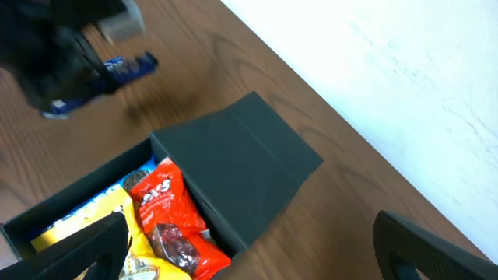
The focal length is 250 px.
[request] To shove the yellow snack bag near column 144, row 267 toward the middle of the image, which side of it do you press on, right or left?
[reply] left
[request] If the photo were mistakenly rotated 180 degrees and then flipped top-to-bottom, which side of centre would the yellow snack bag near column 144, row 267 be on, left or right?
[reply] right
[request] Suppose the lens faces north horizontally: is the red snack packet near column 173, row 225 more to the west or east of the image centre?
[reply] west
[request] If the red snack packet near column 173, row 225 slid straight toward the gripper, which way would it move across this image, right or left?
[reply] right
